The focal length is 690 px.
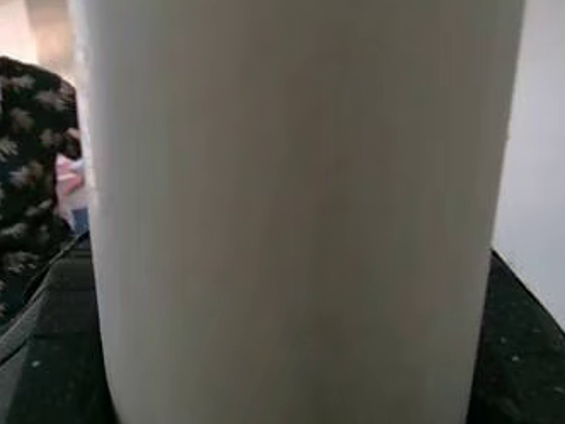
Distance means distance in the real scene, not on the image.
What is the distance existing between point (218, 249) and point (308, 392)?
0.045 ft

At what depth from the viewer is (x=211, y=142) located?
0.052 meters

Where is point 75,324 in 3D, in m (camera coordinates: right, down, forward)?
(-0.021, 0.011, 0.068)

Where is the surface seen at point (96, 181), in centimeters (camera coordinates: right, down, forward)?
(-1.6, -0.3, 5.7)

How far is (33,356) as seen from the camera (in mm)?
64

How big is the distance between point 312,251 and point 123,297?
17 millimetres

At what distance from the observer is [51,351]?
65 mm

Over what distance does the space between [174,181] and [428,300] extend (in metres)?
0.022

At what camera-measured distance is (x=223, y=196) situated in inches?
2.06

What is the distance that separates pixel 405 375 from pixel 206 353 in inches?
0.64

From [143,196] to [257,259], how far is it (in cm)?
1.0

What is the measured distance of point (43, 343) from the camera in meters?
0.066

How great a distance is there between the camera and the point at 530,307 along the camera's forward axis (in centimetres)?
7.4

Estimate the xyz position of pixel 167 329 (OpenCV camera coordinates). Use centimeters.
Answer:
(-0.9, 0.9, 5.6)

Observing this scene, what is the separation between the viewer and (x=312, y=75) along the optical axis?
52 millimetres

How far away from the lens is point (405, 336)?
5.7cm

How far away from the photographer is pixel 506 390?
0.065 m
